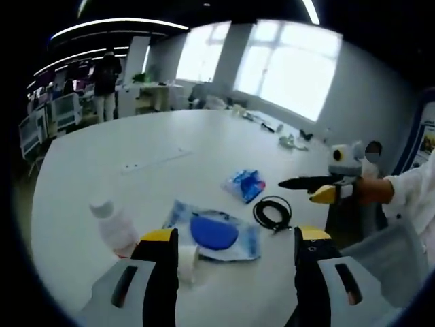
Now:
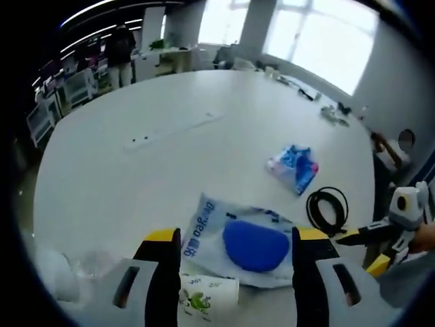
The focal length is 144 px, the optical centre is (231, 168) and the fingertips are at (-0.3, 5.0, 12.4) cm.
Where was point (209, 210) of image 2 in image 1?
[180, 209]
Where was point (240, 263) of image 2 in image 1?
[203, 243]
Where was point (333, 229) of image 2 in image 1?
[278, 226]
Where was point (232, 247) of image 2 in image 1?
[196, 233]
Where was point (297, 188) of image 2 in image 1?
[245, 198]
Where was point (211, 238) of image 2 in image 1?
[182, 226]
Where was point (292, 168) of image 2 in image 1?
[239, 184]
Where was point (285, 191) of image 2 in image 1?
[235, 200]
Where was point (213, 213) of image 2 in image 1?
[183, 211]
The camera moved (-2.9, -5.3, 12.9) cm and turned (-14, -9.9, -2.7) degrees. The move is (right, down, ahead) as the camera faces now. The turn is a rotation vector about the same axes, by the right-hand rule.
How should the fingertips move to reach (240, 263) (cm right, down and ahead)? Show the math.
In image 1: (203, 243)
Lens distortion: too large to triangulate
Depth by eye ~ 17.2 cm
Right of the camera ~ 1.3 cm
Down from the camera ~ 13.3 cm
From the fingertips = (right, down, depth) - fingertips = (1.3, 13.3, 17.2) - (-0.3, 5.0, 12.4) = (1.6, 8.3, 4.8) cm
Is that point where the fingertips would close? no
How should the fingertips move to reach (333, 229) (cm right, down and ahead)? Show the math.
In image 1: (278, 226)
Lens distortion: too large to triangulate
Depth by eye ~ 22.1 cm
Right of the camera ~ 20.8 cm
Down from the camera ~ 12.5 cm
From the fingertips = (right, down, depth) - fingertips = (20.8, 12.5, 22.1) - (-0.3, 5.0, 12.4) = (21.1, 7.5, 9.7) cm
Is that point where the fingertips would close? no
